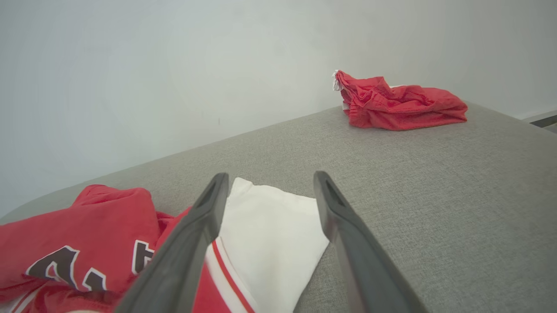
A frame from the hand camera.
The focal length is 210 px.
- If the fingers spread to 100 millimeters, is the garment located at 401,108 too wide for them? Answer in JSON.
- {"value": false}
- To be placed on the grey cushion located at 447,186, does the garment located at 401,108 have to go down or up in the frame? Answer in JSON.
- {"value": "down"}
